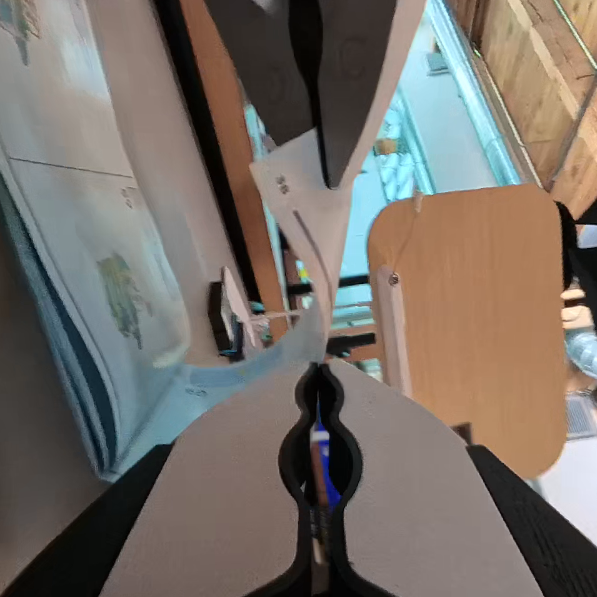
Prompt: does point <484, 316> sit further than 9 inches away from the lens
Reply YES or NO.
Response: YES

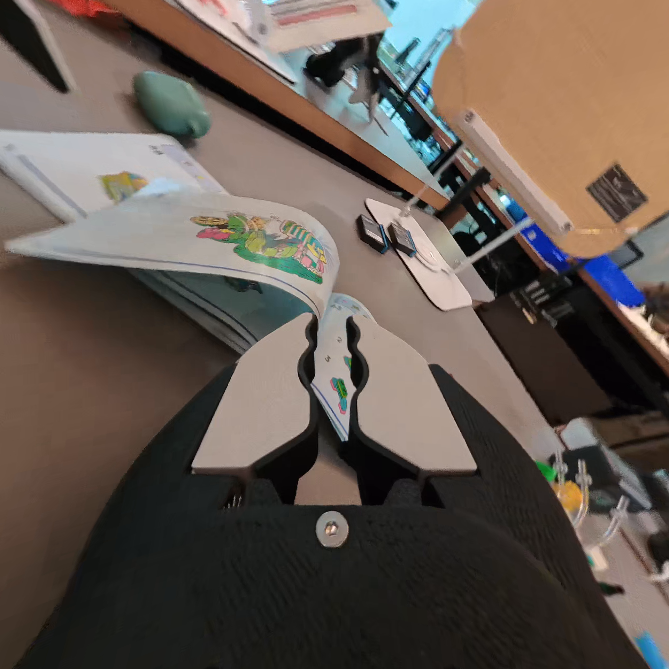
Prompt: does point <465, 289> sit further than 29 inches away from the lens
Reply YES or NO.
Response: NO

